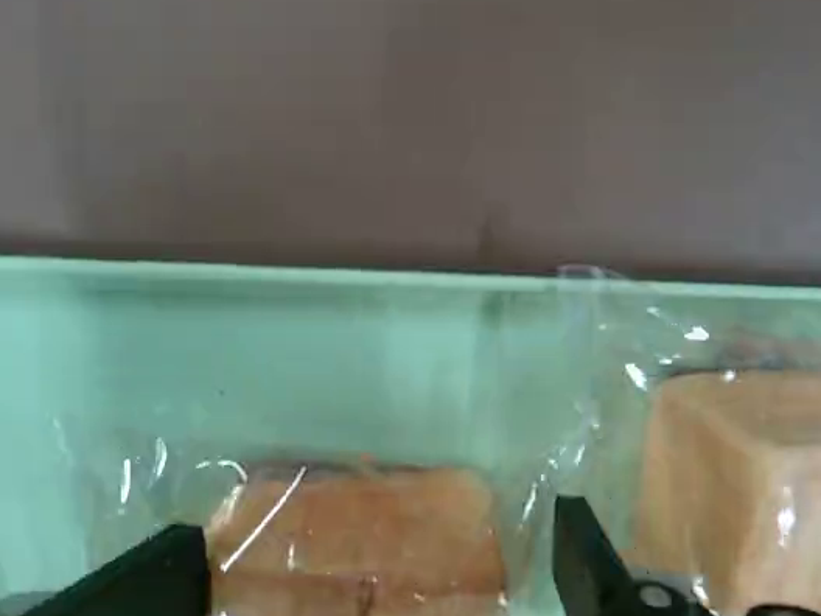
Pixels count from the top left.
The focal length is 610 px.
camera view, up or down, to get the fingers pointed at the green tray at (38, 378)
up
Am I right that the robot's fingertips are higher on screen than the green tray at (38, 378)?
nope
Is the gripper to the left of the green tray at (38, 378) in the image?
nope
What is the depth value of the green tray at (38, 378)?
~0.154 m
